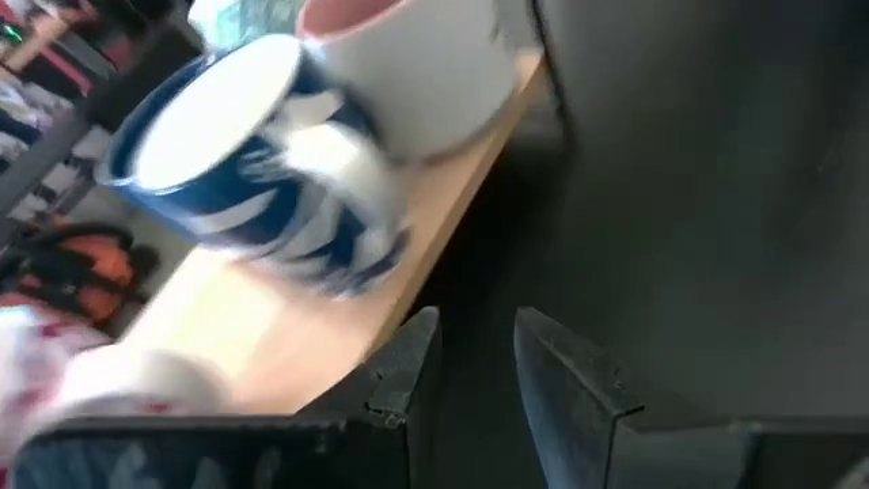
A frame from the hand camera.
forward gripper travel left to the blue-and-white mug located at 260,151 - 4.3 centimetres.
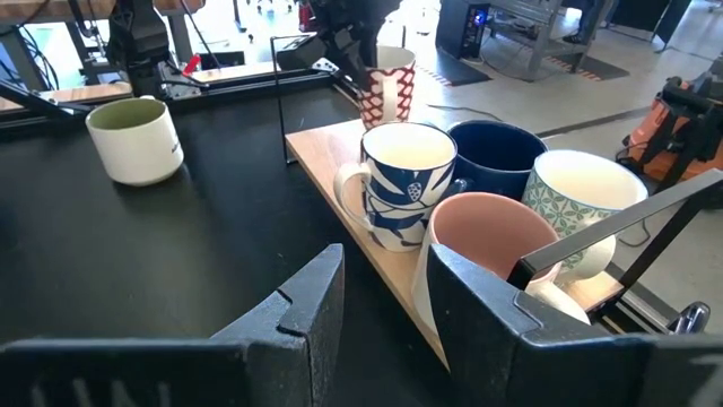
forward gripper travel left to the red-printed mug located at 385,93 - 37.9 centimetres.
